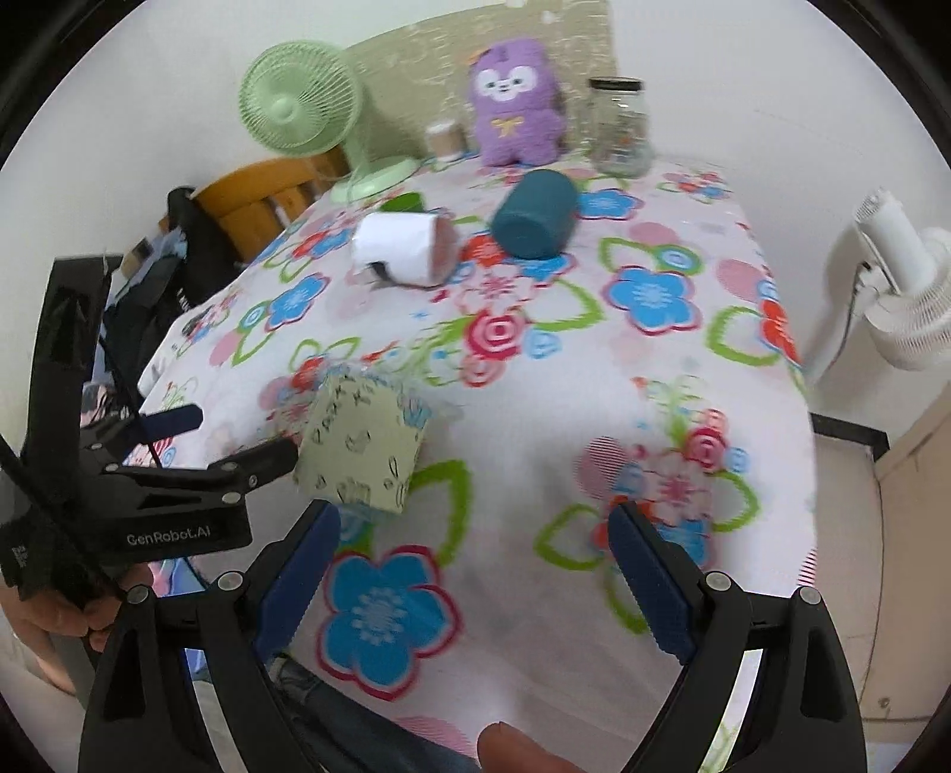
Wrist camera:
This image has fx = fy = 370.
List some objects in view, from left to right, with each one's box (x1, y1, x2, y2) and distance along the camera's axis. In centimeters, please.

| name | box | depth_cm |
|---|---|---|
| wooden chair | [196, 147, 349, 262] | 75.9 |
| white paper roll | [351, 212, 459, 287] | 28.0 |
| teal cylinder | [490, 169, 579, 259] | 27.8 |
| glass jar | [587, 77, 654, 178] | 34.2 |

